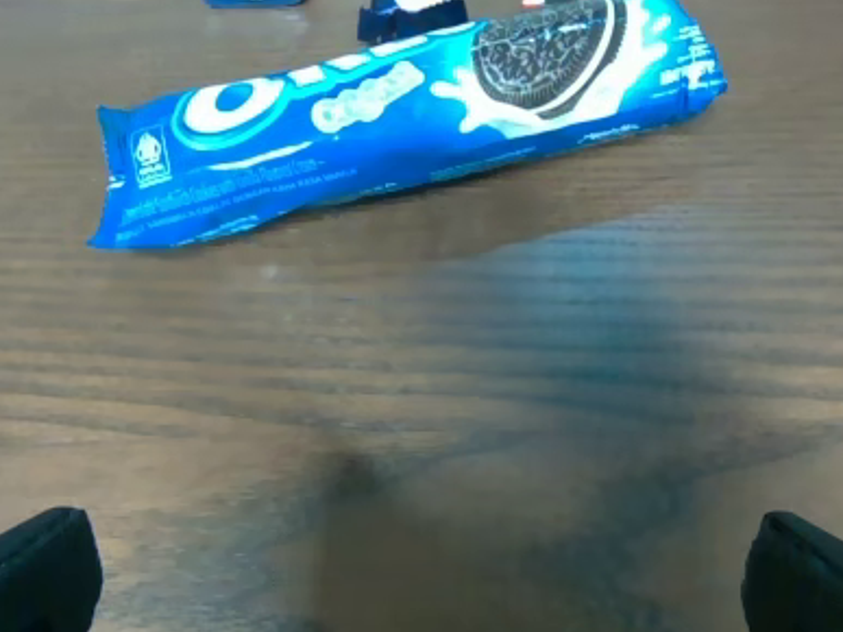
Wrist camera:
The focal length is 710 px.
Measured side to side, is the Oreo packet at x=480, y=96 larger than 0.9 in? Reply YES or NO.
YES
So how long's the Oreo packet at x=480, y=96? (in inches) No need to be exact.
7 in
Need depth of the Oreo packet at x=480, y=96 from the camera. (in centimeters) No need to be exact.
19 cm
